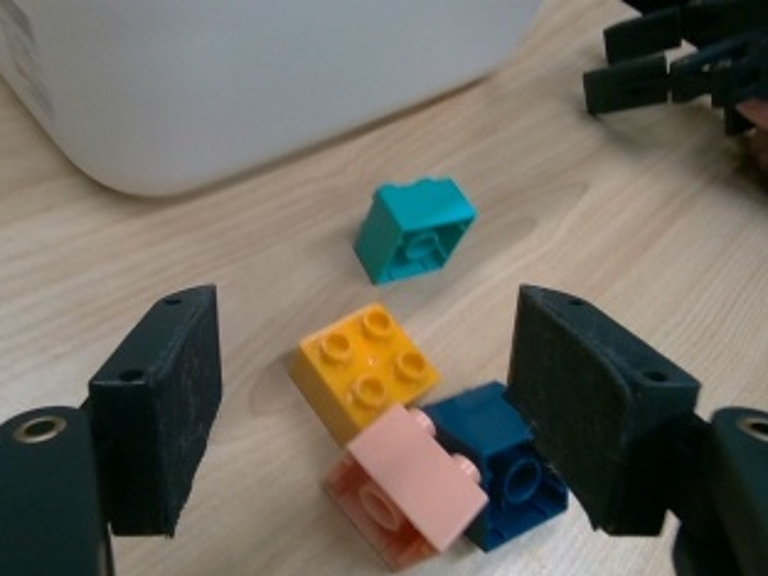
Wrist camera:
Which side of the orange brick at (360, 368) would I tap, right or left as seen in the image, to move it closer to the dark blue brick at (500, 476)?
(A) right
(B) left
B
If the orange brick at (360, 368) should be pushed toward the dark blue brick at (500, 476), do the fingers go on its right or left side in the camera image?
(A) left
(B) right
A
